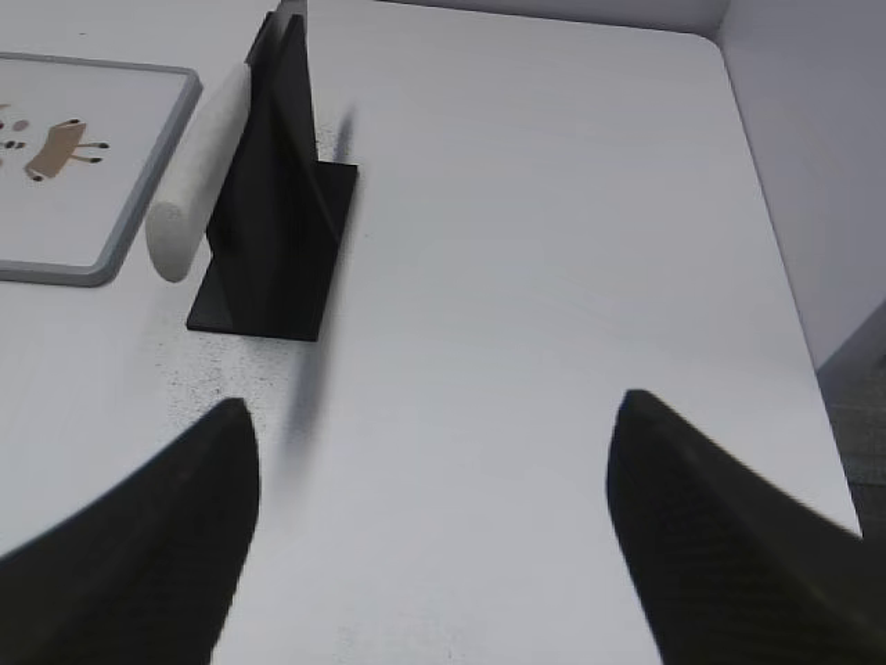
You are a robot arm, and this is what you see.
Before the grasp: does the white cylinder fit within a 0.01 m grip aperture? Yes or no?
No
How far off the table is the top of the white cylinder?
0.152 m
